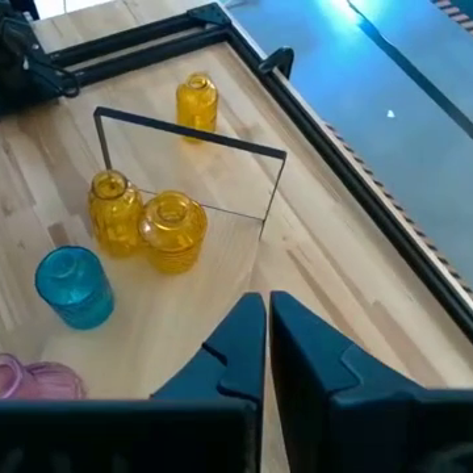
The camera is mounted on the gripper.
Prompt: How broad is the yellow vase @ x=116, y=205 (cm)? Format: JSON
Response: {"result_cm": 5}

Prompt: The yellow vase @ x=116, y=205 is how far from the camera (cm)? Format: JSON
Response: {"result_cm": 43}

